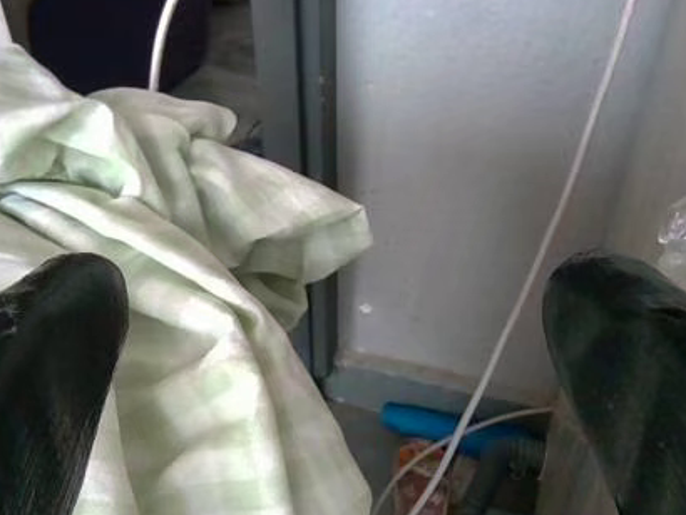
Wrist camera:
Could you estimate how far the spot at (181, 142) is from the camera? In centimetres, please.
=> 30.2 cm
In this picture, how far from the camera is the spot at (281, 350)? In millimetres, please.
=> 246 mm
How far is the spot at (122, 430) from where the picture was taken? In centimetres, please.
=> 22.3 cm
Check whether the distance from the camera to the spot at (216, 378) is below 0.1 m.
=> no
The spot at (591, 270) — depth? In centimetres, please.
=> 9.7 cm
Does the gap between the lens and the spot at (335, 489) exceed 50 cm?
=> no
